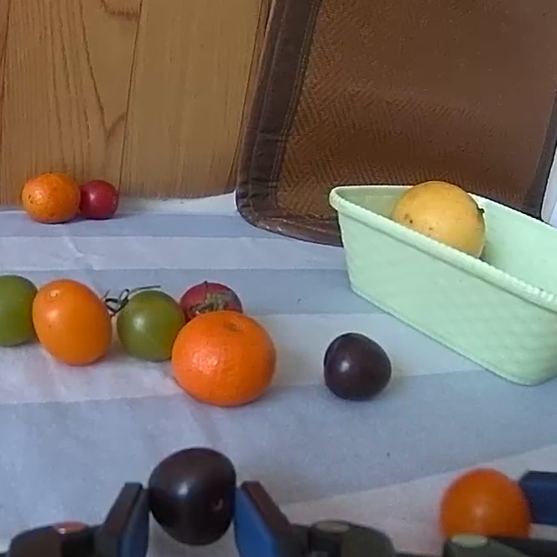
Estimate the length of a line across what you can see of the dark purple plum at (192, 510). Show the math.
Real size ≈ 2.5 cm
Endpoints: (192, 447), (192, 545)
Size in the image = 545 - 447 = 98 px
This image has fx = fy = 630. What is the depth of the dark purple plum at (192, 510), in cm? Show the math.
Distance from the camera = focal length · real size / size in the image = 630 · 2.5 / 98 = 16.1 cm
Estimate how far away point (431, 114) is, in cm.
50.0
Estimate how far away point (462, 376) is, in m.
0.285
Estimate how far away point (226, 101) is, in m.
0.443
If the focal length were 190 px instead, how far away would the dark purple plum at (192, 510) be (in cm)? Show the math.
Distance from the camera = focal length · real size / size in the image = 190 · 2.5 / 98 = 4.8 cm
